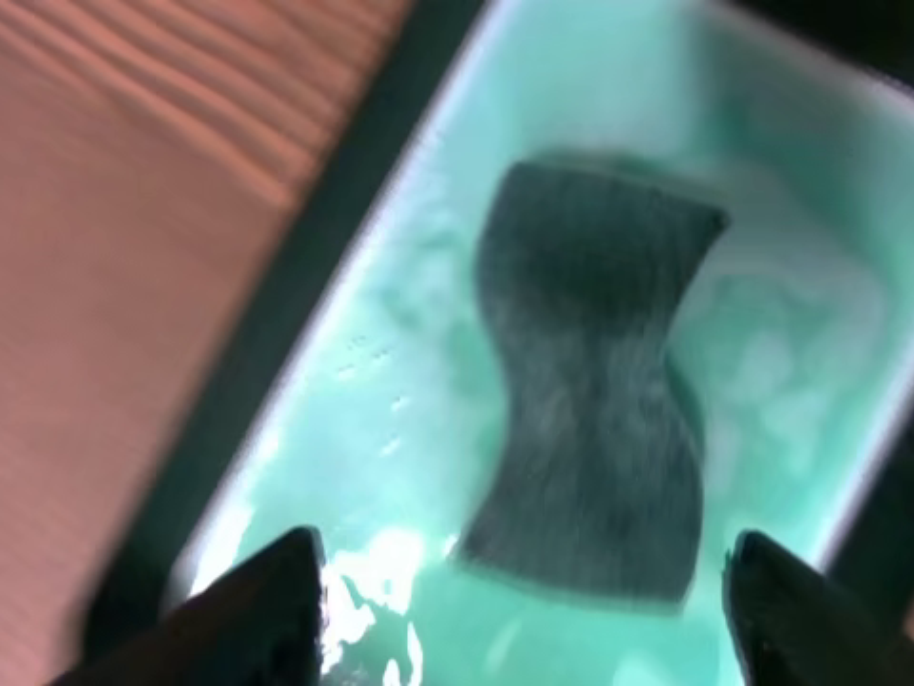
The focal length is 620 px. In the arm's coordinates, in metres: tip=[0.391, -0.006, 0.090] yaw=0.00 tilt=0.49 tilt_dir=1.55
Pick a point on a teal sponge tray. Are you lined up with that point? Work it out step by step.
Teal sponge tray: at (389, 286)
Spot straight below the gripper: (519, 481)
Offset right in the picture ~ -0.042 m
Offset up in the picture ~ 0.054 m
Picture right, in the arm's axes = (cos(yaw), sin(yaw)) = (cos(0.00), sin(0.00)) = (1.000, 0.000)
Picture up, in the arm's axes = (-sin(yaw), cos(yaw)) = (0.000, 1.000)
Move = offset right * picture right + offset up * picture up = -0.042 * (1.000, 0.000) + 0.054 * (0.000, 1.000) = (-0.042, 0.054) m
Target = tip + move = (0.391, -0.006) + (-0.042, 0.054) = (0.349, 0.048) m
Length of the move = sqrt((-0.042)**2 + 0.054**2) = 0.068 m
Lined up (within 0.02 m)? 0.068 >= 0.02, so no
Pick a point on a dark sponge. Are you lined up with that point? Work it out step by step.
Dark sponge: at (600, 429)
Spot straight below the gripper: (519, 481)
Offset right in the picture ~ 0.021 m
Offset up in the picture ~ 0.014 m
Picture right, in the arm's axes = (cos(yaw), sin(yaw)) = (cos(0.00), sin(0.00)) = (1.000, 0.000)
Picture up, in the arm's axes = (-sin(yaw), cos(yaw)) = (0.000, 1.000)
Move = offset right * picture right + offset up * picture up = 0.021 * (1.000, 0.000) + 0.014 * (0.000, 1.000) = (0.021, 0.014) m
Target = tip + move = (0.391, -0.006) + (0.021, 0.014) = (0.412, 0.008) m
Length of the move = sqrt(0.021**2 + 0.014**2) = 0.025 m
Lined up (within 0.02 m)? 0.025 >= 0.02, so no
